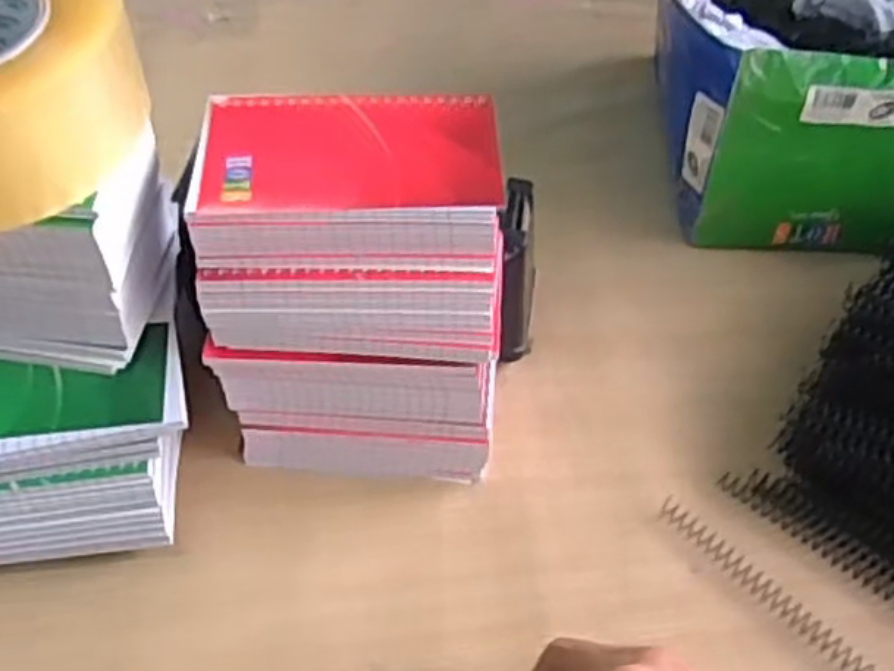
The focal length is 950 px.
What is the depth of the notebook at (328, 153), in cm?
41.6
